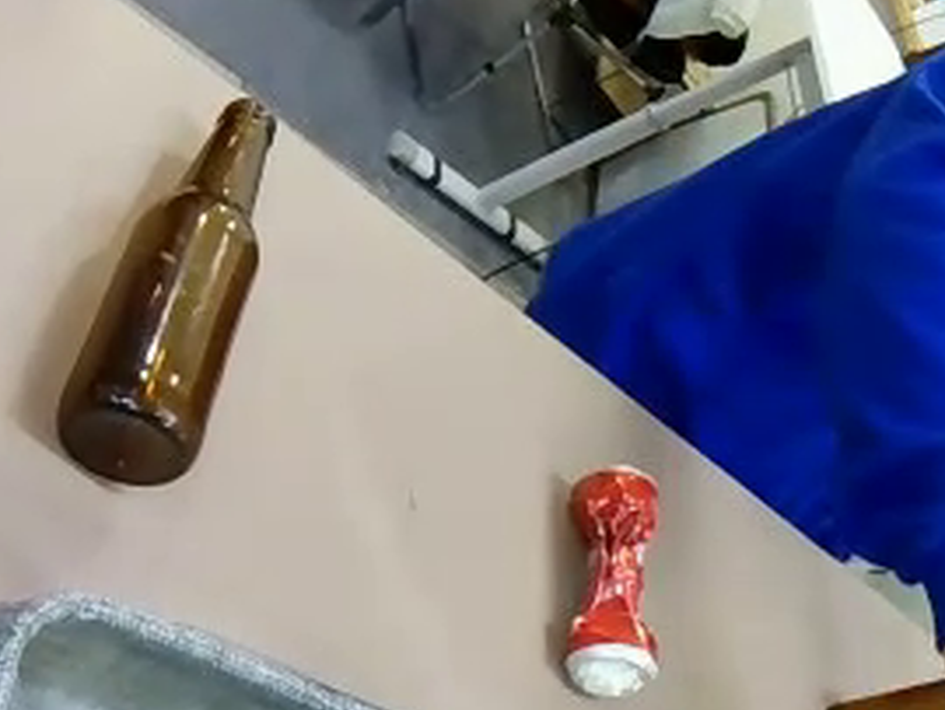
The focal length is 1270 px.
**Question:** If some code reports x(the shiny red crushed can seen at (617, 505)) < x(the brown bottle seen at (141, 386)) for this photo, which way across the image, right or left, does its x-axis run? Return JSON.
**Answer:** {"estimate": "left"}

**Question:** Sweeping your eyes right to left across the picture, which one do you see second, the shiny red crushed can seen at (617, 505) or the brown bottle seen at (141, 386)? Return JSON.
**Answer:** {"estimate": "the brown bottle"}

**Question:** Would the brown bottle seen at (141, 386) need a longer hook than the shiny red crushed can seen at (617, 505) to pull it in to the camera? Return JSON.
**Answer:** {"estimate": "no"}

